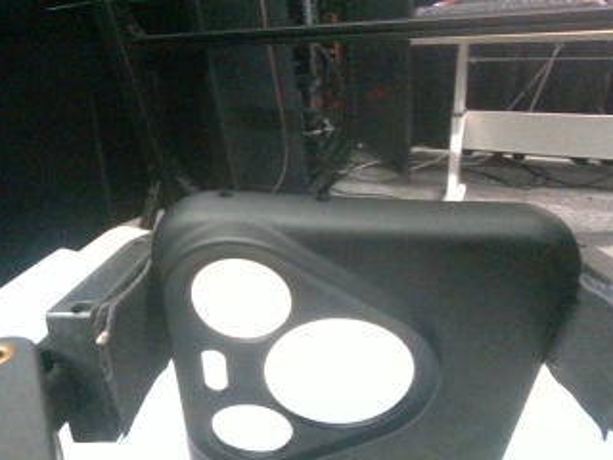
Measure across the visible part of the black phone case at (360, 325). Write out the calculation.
Real size: about 7.5 cm
Edge pixels: (168, 324), (557, 328)
Apparent size = sqrt((557 - 168)^2 + (328 - 324)^2) = 389 px
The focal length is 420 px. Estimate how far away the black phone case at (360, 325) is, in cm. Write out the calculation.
Distance = focal length * real size / apparent size = 420 * 7.5 / 389 = 8.1 cm
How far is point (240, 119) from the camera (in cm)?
146.6
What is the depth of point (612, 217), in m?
1.527
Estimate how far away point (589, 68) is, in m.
1.472
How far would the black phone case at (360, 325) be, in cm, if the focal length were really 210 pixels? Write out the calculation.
Distance = focal length * real size / apparent size = 210 * 7.5 / 389 = 4.0 cm
